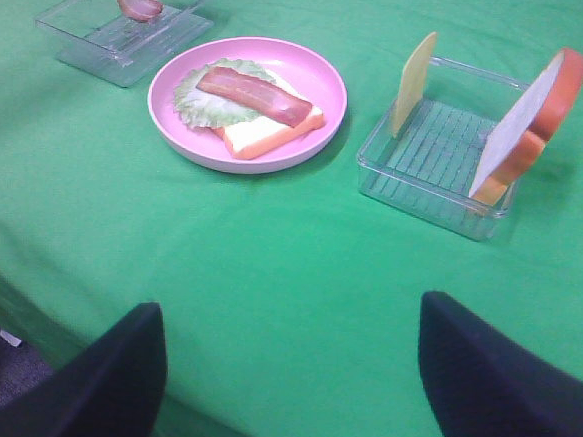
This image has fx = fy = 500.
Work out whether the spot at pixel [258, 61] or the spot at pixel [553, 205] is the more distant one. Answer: the spot at pixel [258, 61]
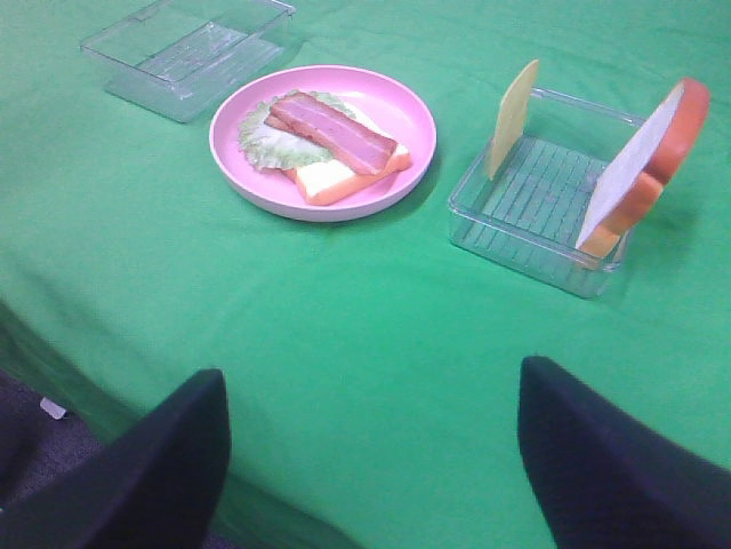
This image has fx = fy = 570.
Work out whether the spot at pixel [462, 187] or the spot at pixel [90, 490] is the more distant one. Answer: the spot at pixel [462, 187]
